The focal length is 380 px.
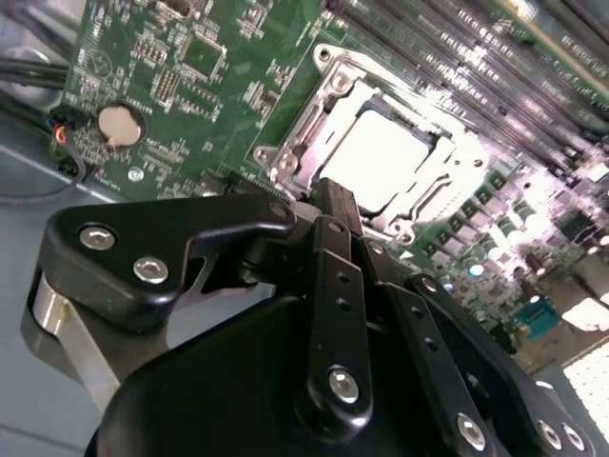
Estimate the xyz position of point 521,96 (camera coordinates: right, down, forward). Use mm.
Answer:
(100, -59, 170)

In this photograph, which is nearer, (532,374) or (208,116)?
(208,116)

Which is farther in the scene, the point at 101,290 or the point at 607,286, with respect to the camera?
the point at 607,286

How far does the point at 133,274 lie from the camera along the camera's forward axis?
0.069 m

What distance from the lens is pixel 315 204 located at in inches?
5.75

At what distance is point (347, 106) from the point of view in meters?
0.170

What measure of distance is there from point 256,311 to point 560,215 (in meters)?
0.199

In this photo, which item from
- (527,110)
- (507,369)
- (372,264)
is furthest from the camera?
(527,110)

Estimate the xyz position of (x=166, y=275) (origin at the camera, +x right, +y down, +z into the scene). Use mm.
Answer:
(-26, 9, 72)

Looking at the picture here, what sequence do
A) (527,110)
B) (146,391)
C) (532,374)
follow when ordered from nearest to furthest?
(146,391)
(527,110)
(532,374)

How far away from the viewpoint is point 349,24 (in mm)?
157

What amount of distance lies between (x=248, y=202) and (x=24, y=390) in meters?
0.299

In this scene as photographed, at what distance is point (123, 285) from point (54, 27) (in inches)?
6.86

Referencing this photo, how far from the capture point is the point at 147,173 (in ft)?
0.658

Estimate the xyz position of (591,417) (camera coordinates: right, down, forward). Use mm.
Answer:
(152, 100, 197)

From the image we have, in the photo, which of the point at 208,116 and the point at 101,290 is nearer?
the point at 101,290

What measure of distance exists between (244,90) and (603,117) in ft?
0.548

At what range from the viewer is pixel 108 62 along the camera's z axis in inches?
6.70

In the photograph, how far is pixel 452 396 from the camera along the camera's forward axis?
0.070m

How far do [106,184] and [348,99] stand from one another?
13.7 centimetres

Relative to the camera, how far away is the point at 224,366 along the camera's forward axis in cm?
6.4

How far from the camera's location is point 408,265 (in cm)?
22.7

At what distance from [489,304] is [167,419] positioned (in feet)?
0.780
